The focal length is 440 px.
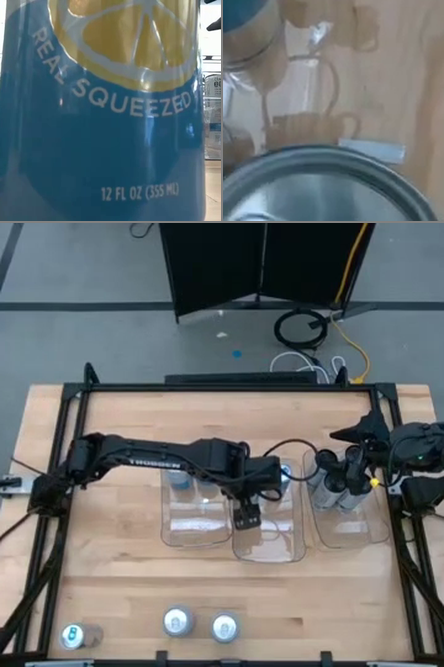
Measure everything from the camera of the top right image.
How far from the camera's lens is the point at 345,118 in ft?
0.713

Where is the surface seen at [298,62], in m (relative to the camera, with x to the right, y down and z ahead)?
(-0.018, -0.023, 0.217)

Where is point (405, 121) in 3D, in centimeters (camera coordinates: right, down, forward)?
(3.5, 0.6, 22.1)

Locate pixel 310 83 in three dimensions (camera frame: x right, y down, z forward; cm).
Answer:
(-1.2, -1.3, 21.7)

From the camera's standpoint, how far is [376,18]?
0.735 feet

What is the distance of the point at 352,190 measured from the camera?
0.077 meters

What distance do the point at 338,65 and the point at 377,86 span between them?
2.2 centimetres

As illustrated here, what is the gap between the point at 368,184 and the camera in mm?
77

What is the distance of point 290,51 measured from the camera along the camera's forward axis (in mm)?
217

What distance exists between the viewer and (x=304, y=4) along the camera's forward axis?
8.66 inches

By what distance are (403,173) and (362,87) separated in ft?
0.154

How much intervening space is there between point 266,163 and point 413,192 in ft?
0.088

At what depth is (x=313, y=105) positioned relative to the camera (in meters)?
0.216

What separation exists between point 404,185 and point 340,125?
0.455ft

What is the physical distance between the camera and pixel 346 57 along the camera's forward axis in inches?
8.68

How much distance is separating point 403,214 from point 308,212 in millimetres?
17

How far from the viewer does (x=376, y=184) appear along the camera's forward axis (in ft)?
0.254

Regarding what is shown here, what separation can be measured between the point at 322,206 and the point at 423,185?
152 mm
